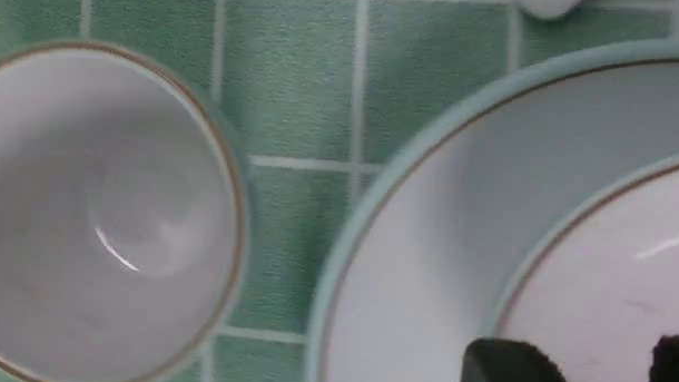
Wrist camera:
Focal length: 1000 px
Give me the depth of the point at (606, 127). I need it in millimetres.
252 millimetres

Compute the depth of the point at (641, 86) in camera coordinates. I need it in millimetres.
249 millimetres

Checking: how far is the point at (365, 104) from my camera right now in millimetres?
270 millimetres

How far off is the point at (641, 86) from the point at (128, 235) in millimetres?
136 millimetres

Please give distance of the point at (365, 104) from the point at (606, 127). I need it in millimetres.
59 millimetres

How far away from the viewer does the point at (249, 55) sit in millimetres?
272 millimetres

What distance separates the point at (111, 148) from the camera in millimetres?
275 millimetres

